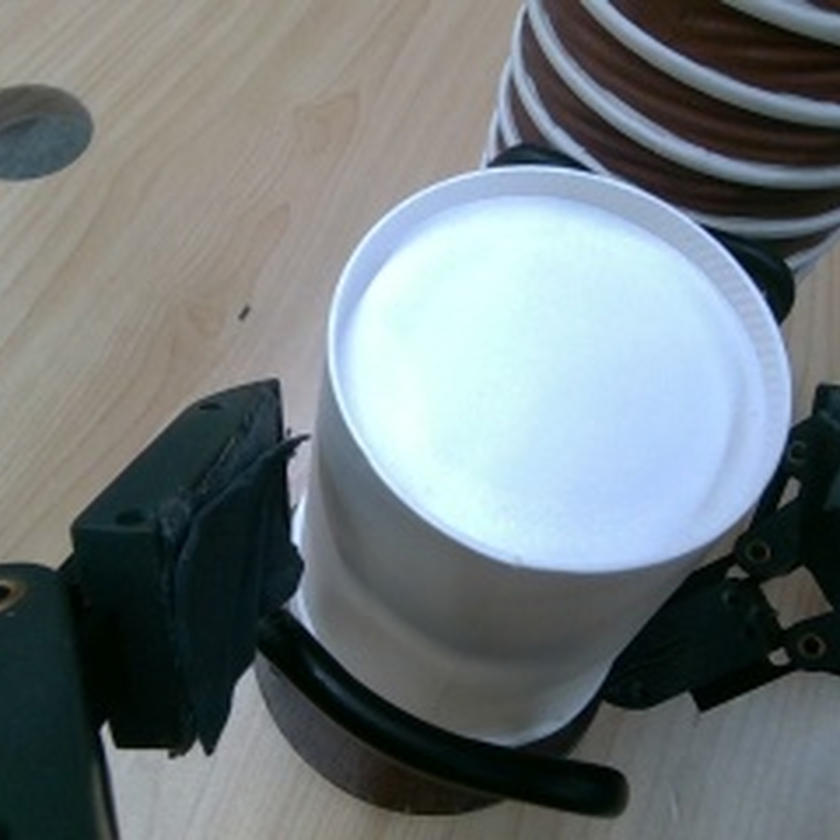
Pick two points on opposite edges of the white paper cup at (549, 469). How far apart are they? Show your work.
Real size: about 5.0 cm
Endpoints: (336, 294), (680, 577)
Apparent size = sqrt((680 - 336)^2 + (577 - 294)^2) = 445 px
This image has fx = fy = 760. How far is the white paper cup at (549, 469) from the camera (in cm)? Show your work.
Distance from the camera = focal length * real size / apparent size = 760 * 5.0 / 445 = 8.5 cm
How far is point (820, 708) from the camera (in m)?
0.236
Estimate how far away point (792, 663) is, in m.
0.154
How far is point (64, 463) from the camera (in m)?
0.240
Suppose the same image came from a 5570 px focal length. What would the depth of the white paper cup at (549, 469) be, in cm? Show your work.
Distance from the camera = focal length * real size / apparent size = 5570 * 5.0 / 445 = 62.6 cm
